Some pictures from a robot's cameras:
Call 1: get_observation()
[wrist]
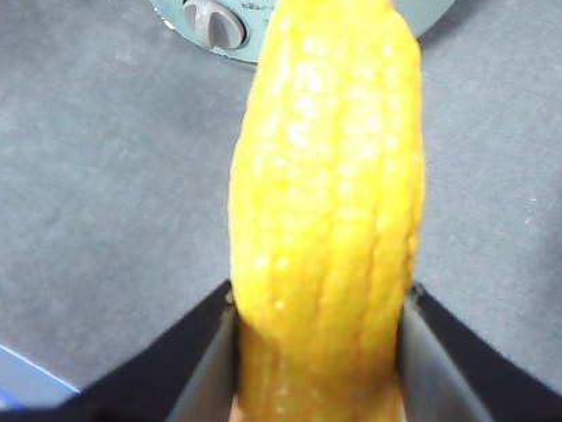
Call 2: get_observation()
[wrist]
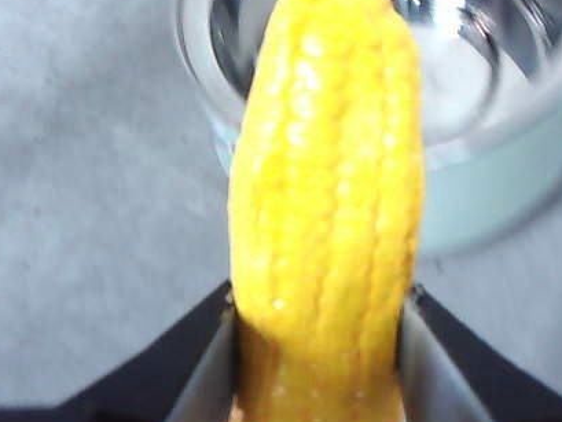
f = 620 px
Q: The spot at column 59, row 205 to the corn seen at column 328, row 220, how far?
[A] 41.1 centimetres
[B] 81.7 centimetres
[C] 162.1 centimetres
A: A
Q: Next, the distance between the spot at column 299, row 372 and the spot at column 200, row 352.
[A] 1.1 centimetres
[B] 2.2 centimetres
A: B
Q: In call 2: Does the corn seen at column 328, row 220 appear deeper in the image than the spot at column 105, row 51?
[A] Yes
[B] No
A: B
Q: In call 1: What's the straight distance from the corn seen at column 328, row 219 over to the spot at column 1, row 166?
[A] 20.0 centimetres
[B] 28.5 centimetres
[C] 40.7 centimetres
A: C
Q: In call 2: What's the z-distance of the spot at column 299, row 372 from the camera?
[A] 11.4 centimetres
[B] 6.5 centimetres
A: A
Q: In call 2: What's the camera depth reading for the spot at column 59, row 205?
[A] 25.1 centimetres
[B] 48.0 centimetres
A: B
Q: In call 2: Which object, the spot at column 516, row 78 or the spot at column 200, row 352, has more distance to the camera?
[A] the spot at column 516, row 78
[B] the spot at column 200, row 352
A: A
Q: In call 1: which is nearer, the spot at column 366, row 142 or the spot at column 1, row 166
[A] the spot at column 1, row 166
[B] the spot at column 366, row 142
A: B
